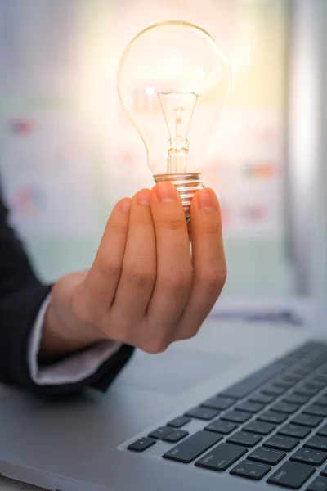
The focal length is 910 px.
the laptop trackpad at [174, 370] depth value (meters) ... 0.61
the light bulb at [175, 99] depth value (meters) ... 0.48
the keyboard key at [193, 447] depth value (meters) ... 0.44
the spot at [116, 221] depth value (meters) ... 0.45
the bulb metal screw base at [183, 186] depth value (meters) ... 0.44
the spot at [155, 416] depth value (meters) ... 0.50
